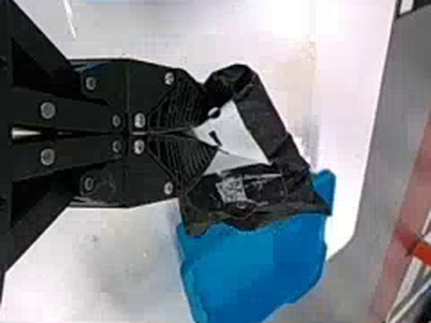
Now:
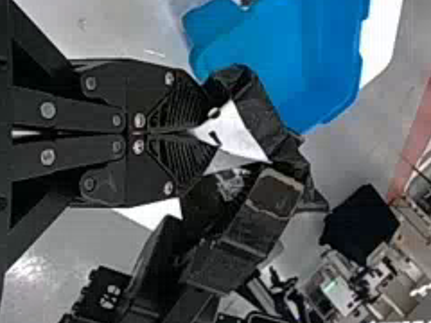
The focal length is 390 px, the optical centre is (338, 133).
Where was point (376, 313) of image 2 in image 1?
out of view
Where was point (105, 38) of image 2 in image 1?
[110, 249]
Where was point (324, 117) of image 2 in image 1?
[292, 297]
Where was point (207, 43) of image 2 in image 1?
[198, 256]
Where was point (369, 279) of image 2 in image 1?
out of view
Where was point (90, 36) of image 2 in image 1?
[99, 249]
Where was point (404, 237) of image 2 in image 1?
out of view
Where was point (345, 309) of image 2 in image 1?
out of view
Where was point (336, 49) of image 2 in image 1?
[305, 236]
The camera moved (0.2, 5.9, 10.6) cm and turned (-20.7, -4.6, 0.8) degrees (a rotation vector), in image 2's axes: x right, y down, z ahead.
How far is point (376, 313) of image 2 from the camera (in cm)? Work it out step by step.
Same point in image 1: out of view, so can't triangulate
Estimated depth ~ 845.8 cm
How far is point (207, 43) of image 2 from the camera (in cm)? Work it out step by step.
Same point in image 1: (198, 256)
Lens distortion: small
Corrected for the turn = (198, 256) rotated by (20.7, 4.6, -0.8) degrees = (239, 112)
Parallax in y = 112 - 43 = 69 px
Pixels from centre = 112 - 133 = -21 px
Depth = (focal length * move down - pixels from centre * move ahead) / parallax = (390 * 5.9 - (-21) * 10.6) / 69 = (2301 - (-222.6)) / 69 = 2523.6 / 69 = 36.6 cm
